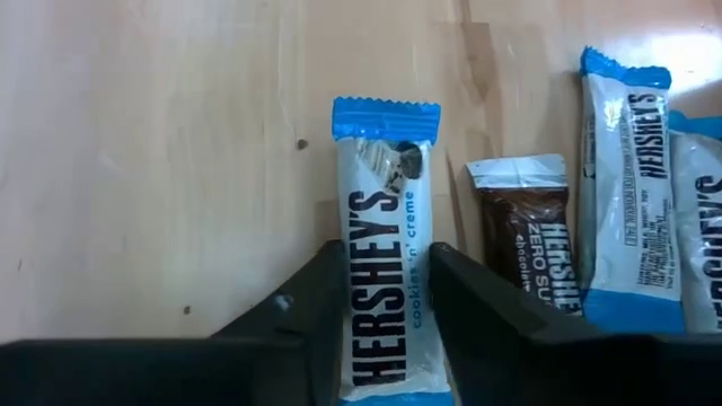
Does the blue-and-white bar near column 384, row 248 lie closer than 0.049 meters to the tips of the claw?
Yes.
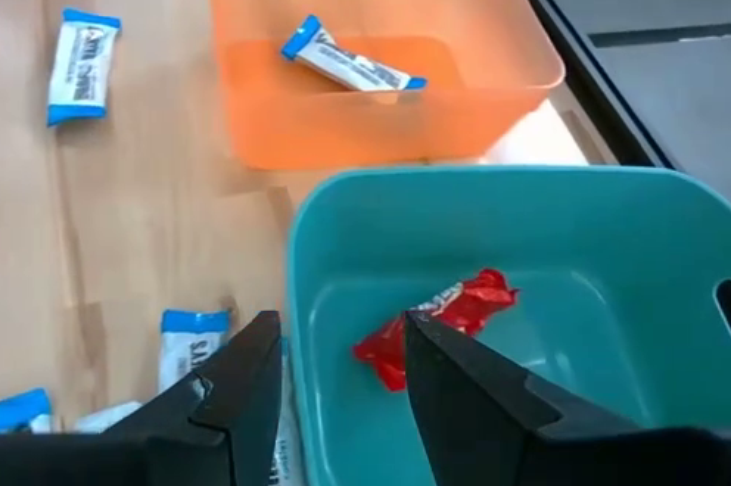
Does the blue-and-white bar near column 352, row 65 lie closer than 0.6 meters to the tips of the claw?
Yes.
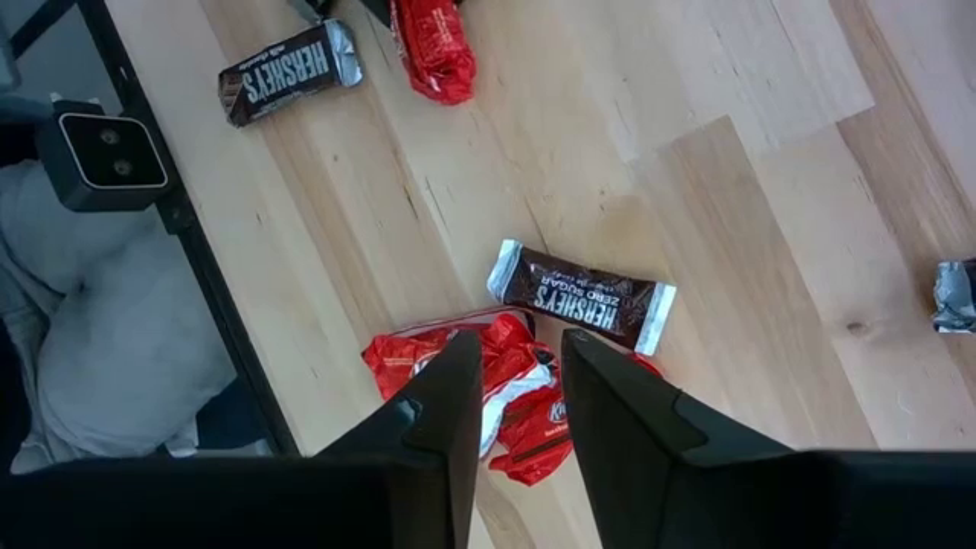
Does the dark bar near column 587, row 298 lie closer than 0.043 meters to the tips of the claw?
No.
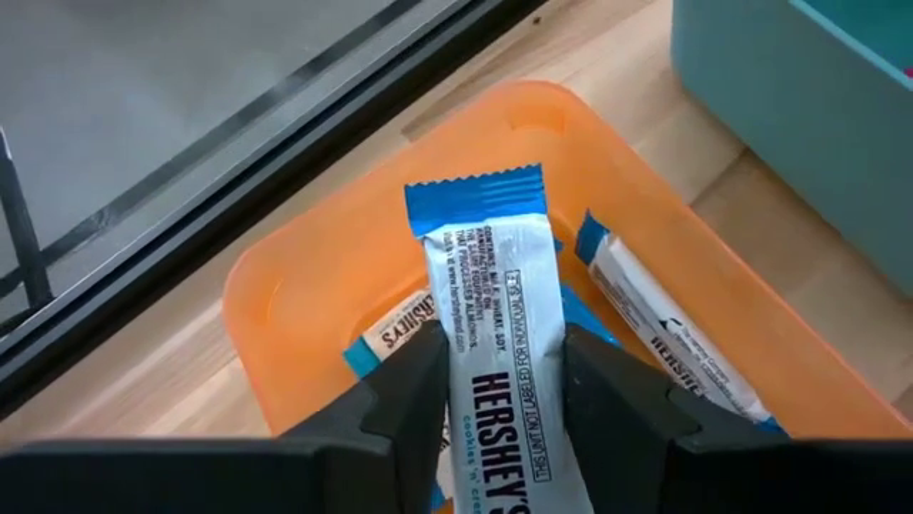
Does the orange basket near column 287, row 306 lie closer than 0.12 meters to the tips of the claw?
Yes.
